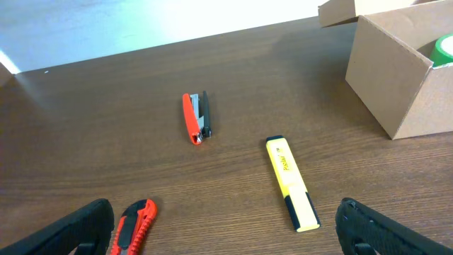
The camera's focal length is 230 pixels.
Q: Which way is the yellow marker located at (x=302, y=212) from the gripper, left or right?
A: right
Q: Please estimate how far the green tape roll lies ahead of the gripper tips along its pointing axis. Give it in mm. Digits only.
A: 238
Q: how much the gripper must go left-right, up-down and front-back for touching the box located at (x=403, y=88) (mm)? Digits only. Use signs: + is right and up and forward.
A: 186, 4, 162
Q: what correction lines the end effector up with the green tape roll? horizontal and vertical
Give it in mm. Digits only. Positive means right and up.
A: 281, 25
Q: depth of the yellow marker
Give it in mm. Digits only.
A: 215
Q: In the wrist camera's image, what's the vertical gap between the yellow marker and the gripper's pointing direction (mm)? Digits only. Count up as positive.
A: -94
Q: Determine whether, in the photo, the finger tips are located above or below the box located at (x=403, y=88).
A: below
